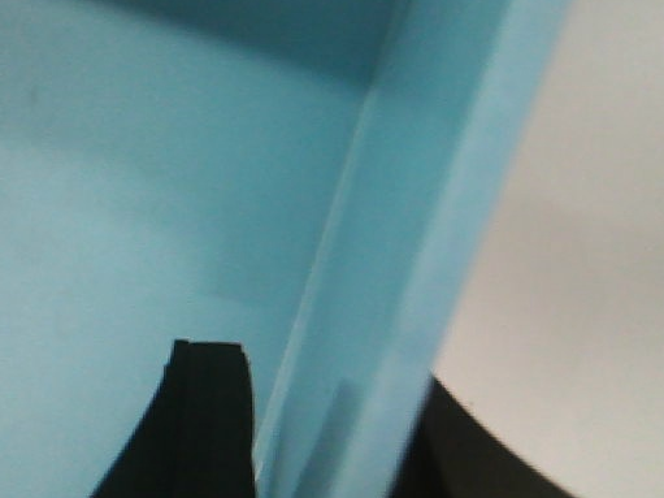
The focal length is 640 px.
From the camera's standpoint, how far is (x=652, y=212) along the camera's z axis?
266 mm

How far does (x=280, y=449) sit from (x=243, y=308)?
40 mm

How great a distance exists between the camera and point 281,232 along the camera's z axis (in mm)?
174

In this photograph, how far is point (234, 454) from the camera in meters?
0.08

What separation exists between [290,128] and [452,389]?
151 millimetres

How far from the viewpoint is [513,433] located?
10.70 inches

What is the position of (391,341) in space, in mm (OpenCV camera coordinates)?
(8, 12, 85)

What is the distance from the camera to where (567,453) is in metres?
0.27

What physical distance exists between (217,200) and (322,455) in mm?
91

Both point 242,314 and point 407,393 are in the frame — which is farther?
point 242,314

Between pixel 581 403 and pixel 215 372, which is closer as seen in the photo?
pixel 215 372

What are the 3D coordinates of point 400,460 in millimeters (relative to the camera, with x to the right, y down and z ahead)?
(8, 25, 79)

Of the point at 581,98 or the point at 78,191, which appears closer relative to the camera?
the point at 78,191

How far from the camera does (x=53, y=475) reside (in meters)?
0.18

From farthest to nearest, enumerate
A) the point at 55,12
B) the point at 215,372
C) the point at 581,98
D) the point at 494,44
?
the point at 581,98
the point at 55,12
the point at 215,372
the point at 494,44

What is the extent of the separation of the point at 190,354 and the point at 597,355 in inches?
8.33

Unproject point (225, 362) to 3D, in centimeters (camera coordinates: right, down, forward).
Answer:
(-1.7, 1.8, 10.2)

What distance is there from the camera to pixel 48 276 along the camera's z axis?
172 millimetres

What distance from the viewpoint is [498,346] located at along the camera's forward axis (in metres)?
0.27

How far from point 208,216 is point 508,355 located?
0.509 ft

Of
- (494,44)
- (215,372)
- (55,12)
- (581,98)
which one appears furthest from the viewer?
(581,98)

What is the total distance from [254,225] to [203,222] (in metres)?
0.01

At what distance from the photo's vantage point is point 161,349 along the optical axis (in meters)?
0.18
